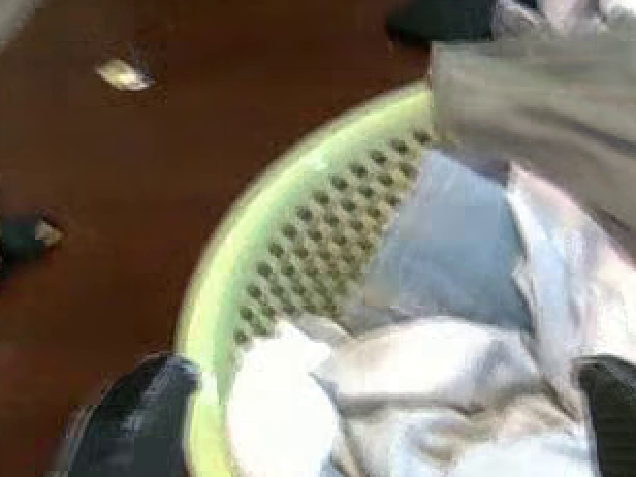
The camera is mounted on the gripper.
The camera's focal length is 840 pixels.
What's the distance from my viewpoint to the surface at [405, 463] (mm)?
236 millimeters
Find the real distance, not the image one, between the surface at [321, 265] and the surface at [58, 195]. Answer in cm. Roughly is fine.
25 centimeters
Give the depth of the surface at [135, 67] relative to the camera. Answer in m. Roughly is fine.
0.66 meters
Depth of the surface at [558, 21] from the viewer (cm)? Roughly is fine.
36 centimeters
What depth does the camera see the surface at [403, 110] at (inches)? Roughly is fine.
14 inches
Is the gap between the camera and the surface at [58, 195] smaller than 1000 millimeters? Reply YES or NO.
YES
